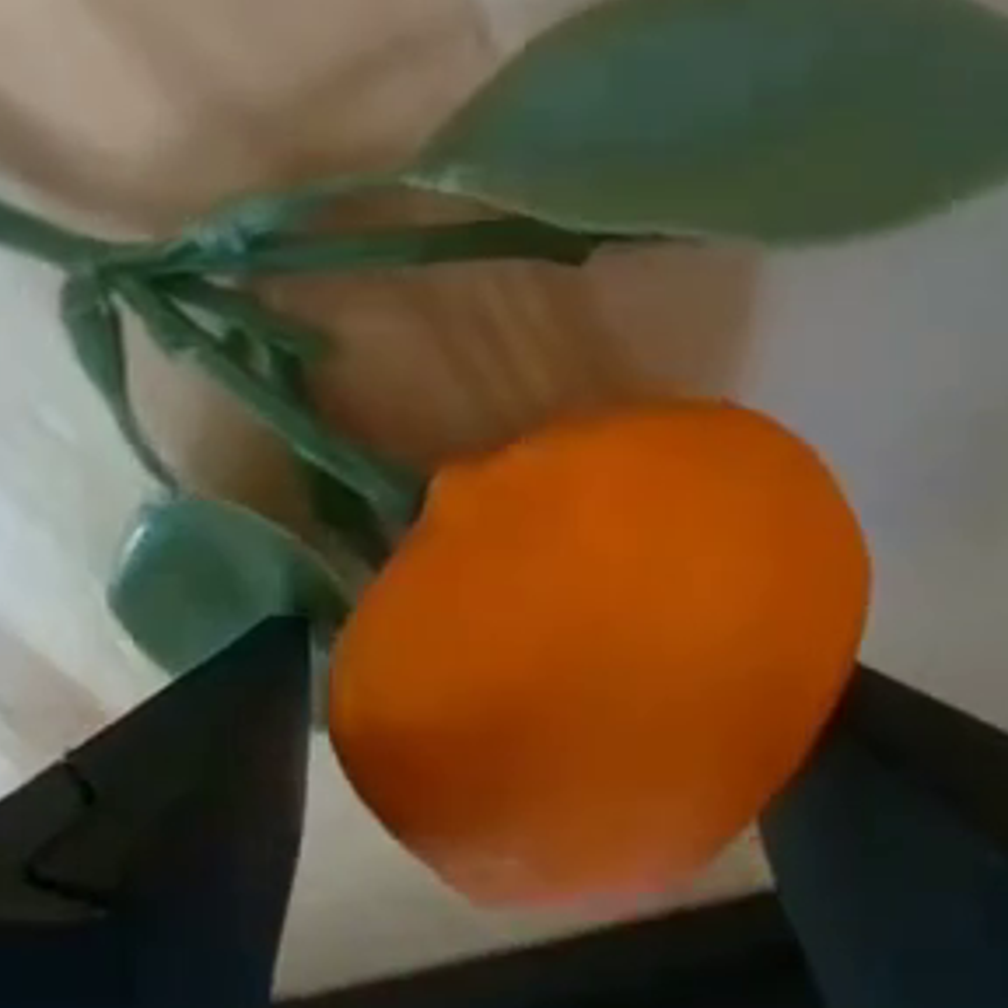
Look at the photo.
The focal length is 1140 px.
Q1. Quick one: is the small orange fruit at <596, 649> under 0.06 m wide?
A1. yep

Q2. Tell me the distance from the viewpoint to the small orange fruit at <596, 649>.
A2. approximately 8.0 cm

